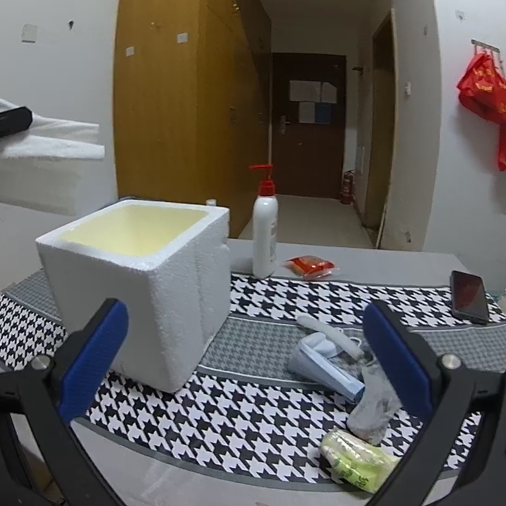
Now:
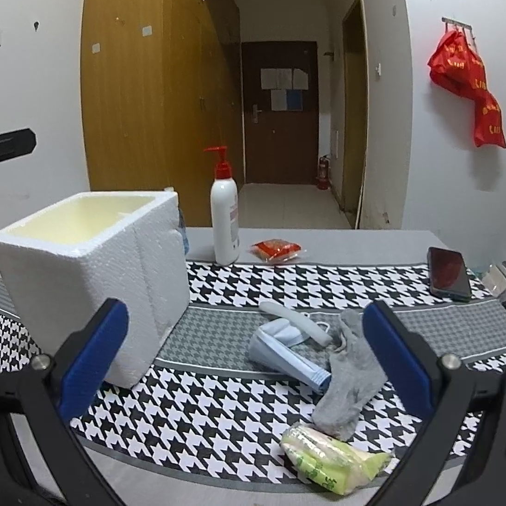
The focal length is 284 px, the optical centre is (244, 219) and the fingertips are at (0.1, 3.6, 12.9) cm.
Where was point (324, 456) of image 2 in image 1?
[359, 458]
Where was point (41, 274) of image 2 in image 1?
[97, 281]
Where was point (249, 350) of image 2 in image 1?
[288, 361]
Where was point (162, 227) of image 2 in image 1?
[215, 242]
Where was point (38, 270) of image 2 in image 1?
[93, 277]
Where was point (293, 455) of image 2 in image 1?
[332, 456]
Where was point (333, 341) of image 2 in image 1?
[365, 355]
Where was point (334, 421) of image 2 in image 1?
[367, 427]
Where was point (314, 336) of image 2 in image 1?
[347, 350]
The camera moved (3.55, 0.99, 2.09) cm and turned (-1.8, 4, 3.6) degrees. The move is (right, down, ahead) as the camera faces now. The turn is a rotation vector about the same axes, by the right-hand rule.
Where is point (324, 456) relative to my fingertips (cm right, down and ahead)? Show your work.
Match in image 1: (359, 458)
Lens distortion: too large to triangulate
Depth by eye ≈ 14.7 cm
Right of the camera ≈ 5.8 cm
Down from the camera ≈ 17.4 cm
Offset = (right, down, depth) − fingertips = (5.8, 17.4, 14.7) − (0.1, 3.6, 12.9) = (5.7, 13.8, 1.8) cm
Is that point where the fingertips would close? no
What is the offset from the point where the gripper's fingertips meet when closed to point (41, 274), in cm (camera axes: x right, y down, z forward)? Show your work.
Match in image 1: (97, 281)
Lens distortion: too large to triangulate
Depth by eye ≈ 20.0 cm
Right of the camera ≈ -17.9 cm
Down from the camera ≈ 4.8 cm
Offset = (right, down, depth) − fingertips = (-17.9, 4.8, 20.0) − (0.1, 3.6, 12.9) = (-18.0, 1.2, 7.1) cm
Is that point where the fingertips would close? no
